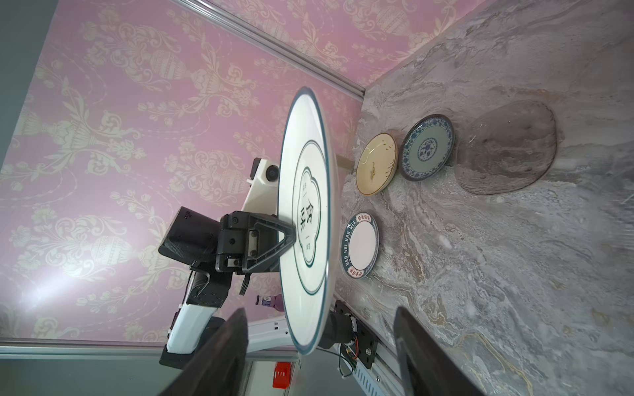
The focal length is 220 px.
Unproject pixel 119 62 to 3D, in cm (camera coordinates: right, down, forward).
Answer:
(-58.7, -36.0, 65.2)

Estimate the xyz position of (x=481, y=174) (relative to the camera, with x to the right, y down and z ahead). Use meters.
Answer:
(0.289, -0.031, 0.396)

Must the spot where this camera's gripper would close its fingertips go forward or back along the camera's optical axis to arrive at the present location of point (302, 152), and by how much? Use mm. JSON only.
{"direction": "forward", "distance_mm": 111}

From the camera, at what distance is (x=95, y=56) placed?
0.631m

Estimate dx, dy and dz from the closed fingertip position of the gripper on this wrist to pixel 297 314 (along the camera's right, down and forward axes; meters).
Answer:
(-0.017, 0.046, 0.094)

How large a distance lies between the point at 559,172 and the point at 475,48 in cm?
31.3

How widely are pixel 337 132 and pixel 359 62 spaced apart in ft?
0.814

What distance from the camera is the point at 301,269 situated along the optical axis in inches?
8.11

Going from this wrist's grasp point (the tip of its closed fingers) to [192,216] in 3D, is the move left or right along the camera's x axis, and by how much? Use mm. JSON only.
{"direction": "left", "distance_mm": 176}

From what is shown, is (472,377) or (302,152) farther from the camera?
(472,377)

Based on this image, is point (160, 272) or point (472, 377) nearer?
point (472, 377)

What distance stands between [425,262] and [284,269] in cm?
33.2

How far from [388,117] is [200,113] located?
614 millimetres

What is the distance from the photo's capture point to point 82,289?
0.633 metres

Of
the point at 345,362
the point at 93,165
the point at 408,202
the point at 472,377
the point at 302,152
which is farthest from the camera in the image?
the point at 93,165

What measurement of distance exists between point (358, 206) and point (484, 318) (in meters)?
0.434

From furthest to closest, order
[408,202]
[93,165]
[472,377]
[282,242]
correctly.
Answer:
[93,165] > [408,202] > [472,377] > [282,242]

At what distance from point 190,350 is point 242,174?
1.650ft

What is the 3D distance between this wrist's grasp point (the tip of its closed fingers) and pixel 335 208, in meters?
0.046

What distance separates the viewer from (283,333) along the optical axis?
0.519m

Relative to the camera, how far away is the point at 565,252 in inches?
10.97

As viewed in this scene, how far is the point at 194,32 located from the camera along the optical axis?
0.724 metres

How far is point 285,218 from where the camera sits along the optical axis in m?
0.255

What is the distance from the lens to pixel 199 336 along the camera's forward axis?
0.420 metres

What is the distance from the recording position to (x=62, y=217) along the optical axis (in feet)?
2.013

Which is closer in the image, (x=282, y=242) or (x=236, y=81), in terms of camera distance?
(x=282, y=242)

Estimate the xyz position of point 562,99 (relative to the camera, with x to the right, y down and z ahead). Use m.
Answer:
(0.350, -0.127, 0.320)
